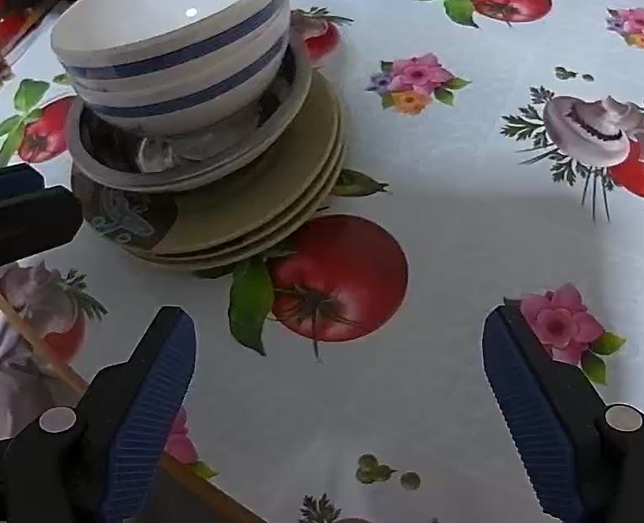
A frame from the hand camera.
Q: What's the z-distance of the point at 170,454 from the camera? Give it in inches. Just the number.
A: 8.3
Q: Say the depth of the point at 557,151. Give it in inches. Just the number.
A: 10.2
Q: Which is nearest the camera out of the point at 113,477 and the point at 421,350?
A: point at 113,477
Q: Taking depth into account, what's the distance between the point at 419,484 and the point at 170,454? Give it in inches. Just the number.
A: 4.2
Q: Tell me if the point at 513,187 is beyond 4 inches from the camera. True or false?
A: True
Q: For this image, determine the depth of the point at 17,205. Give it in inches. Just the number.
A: 5.4
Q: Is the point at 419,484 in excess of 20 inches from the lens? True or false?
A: False
